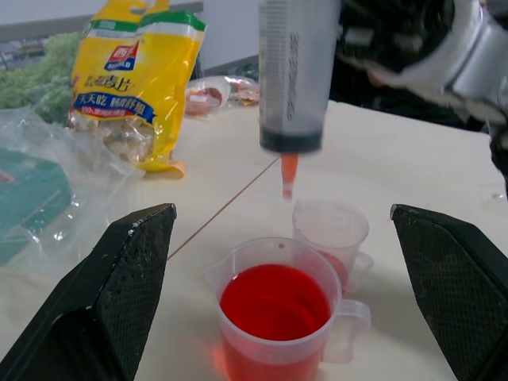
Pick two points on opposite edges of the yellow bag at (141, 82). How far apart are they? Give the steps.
Actual size ~ 19.2 cm
Edges: (73, 72), (184, 89)
Size in the image = sqrt((184 - 73)**2 + (89 - 72)**2) = 112 px
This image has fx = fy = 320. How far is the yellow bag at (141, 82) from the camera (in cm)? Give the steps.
Depth = focal length * actual size / size in the image = 320 * 19.2 / 112 = 54.9 cm
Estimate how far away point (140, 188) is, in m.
0.478
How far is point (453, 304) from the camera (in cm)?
7.0
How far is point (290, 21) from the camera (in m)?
0.153
